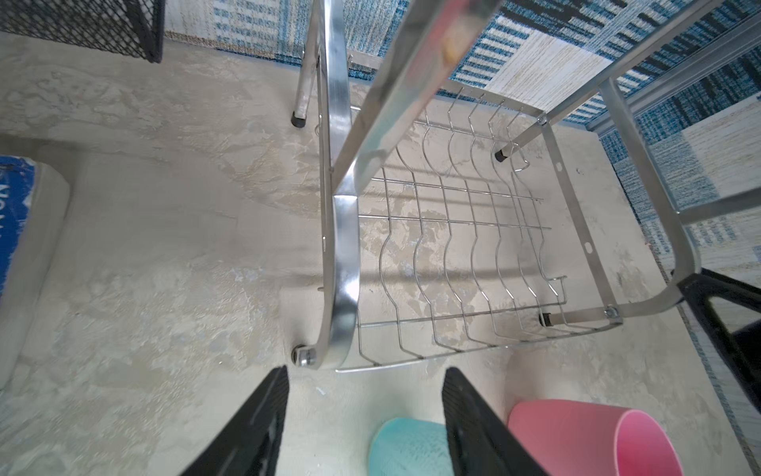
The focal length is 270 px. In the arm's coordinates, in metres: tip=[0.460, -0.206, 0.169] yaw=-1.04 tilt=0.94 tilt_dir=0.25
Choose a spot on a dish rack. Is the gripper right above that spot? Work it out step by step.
Dish rack: pixel (434, 187)
Where the gripper would land: (297, 370)
Offset right in the picture ≈ 0.155 m
Offset up in the picture ≈ 0.197 m
Picture right, in the arm's axes = (cos(yaw), sin(yaw)) = (cos(-1.04), sin(-1.04)) = (0.506, -0.862)
Picture up, in the arm's axes = (-sin(yaw), cos(yaw)) = (0.862, 0.506)
Move = offset right · picture right + offset up · picture up = 0.155 · (0.506, -0.862) + 0.197 · (0.862, 0.506) = (0.248, -0.034) m
New position = tip + move = (0.460, -0.206) + (0.248, -0.034) = (0.708, -0.240) m
Distance to move = √(0.248² + (-0.034)²) = 0.250 m
Lined up (within 0.02 m)? 0.250 ≥ 0.02, so no
